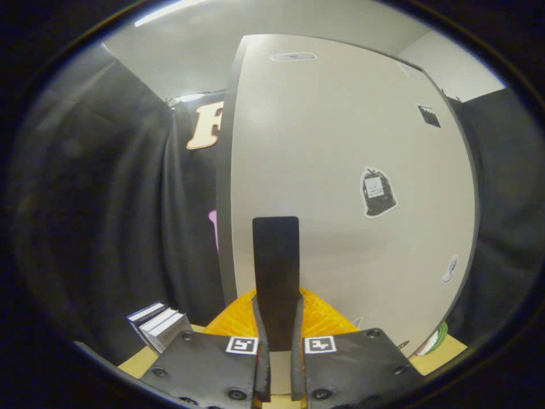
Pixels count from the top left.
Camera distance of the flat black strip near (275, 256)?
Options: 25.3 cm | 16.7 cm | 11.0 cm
11.0 cm

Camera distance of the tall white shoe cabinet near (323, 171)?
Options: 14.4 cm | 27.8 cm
14.4 cm

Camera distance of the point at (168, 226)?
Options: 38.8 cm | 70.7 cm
70.7 cm

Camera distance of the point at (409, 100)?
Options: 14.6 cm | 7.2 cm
14.6 cm

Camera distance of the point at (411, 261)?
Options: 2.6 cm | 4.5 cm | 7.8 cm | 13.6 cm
13.6 cm

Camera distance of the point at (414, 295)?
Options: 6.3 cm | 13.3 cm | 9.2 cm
13.3 cm

